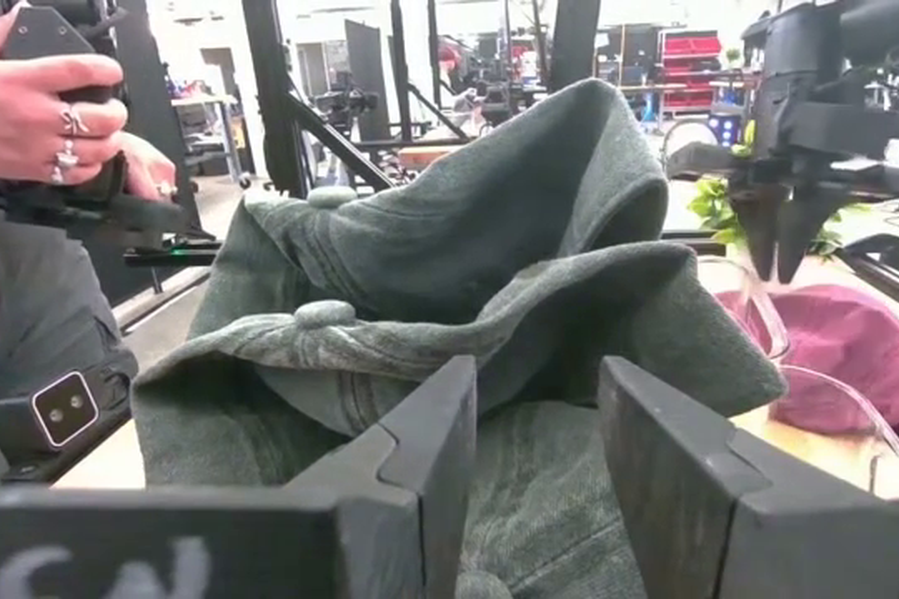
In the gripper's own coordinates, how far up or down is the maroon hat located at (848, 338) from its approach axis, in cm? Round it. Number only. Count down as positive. 12
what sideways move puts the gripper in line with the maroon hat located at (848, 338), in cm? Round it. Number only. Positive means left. -27
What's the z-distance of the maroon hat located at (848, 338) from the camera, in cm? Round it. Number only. 41
